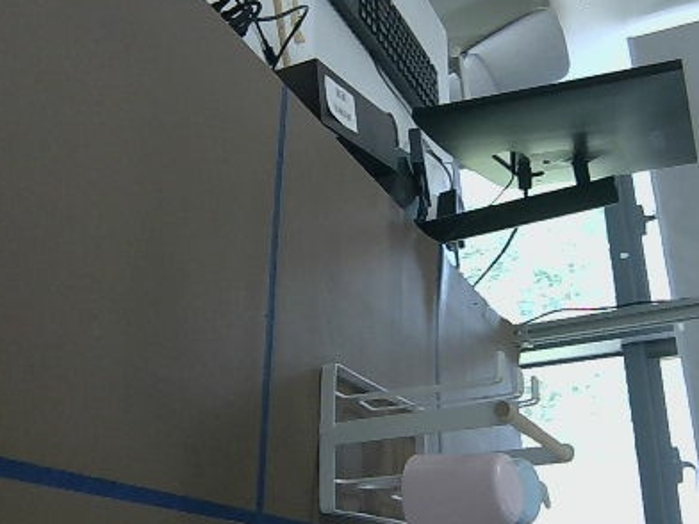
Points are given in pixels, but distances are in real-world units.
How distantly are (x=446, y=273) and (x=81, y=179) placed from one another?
0.694 metres

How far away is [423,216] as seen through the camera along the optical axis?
129.6 centimetres

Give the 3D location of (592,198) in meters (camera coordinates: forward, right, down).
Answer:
(1.181, 0.349, -0.091)

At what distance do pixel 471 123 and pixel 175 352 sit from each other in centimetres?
59.7

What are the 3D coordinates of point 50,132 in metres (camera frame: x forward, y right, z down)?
(0.499, -0.177, -0.077)

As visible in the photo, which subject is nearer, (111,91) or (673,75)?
(111,91)

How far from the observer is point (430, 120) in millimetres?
1032

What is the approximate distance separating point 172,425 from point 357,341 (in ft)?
1.044

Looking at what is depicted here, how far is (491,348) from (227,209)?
0.720 metres

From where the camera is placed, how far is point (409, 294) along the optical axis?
0.998 meters

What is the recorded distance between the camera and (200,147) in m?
0.642

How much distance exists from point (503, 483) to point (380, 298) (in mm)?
305

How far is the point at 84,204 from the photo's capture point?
0.515 m

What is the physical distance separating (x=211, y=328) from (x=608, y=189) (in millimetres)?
751

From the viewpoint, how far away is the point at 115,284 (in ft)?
1.724

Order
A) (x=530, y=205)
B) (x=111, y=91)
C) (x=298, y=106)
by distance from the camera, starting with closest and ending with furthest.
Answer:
(x=111, y=91) < (x=298, y=106) < (x=530, y=205)

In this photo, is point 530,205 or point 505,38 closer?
point 530,205

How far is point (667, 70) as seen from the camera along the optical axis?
915 millimetres

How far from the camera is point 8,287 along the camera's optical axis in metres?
0.449

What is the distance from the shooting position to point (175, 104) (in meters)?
0.622

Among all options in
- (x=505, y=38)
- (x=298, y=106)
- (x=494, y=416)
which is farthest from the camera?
(x=505, y=38)

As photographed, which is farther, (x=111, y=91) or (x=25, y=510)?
(x=111, y=91)

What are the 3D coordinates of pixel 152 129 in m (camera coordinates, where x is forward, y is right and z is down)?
(0.591, -0.139, -0.094)
